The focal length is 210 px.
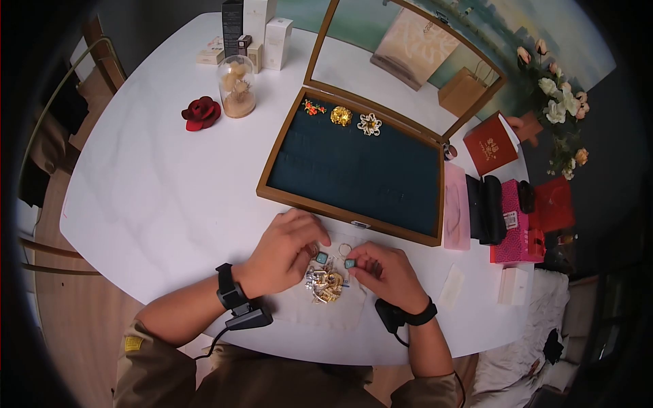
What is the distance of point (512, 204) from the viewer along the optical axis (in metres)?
0.405

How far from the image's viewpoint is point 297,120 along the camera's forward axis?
1.170 ft

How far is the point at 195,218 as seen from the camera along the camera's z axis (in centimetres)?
29.1

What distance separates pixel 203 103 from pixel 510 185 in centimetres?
74.5

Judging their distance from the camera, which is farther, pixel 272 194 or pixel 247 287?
pixel 272 194

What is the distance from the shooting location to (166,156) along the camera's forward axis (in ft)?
0.971

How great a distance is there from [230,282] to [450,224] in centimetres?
43.0

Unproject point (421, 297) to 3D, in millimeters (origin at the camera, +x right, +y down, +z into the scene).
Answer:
(131, 128, 288)

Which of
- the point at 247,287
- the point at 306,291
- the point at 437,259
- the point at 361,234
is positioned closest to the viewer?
the point at 247,287

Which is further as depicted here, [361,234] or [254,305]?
[361,234]

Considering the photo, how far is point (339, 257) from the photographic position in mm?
347

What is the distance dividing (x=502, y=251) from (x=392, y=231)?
0.348 meters

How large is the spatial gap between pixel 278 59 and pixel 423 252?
531mm

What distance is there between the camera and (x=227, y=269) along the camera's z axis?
26.1 cm

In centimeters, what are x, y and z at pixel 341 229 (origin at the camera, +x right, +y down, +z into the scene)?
(0.8, 2.6, 35.8)

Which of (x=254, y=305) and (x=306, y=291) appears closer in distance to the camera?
(x=254, y=305)

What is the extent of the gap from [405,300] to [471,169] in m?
0.440

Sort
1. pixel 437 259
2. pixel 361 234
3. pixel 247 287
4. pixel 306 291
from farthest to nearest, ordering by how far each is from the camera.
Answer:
pixel 437 259 → pixel 361 234 → pixel 306 291 → pixel 247 287

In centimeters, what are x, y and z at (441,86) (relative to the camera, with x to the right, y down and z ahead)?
(34.5, -42.2, 53.1)

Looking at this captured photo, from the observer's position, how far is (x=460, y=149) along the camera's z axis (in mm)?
522

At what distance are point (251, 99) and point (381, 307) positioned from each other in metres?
0.453

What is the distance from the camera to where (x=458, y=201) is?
16.81 inches

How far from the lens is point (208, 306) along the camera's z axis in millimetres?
217
